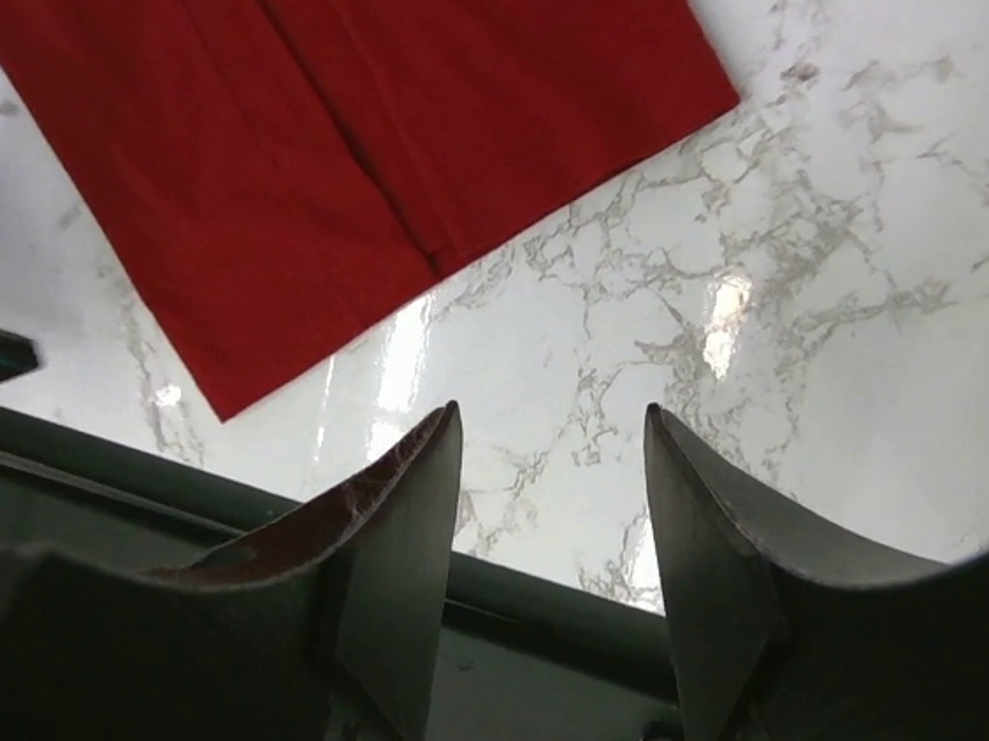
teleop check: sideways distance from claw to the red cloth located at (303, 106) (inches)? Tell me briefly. Maybe 4.0 inches left.
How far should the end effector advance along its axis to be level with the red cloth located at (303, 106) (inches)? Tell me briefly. About 6.7 inches along the axis.
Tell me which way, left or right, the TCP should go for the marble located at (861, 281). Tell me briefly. The marble located at (861, 281)? right.
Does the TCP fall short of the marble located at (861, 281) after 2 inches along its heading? yep
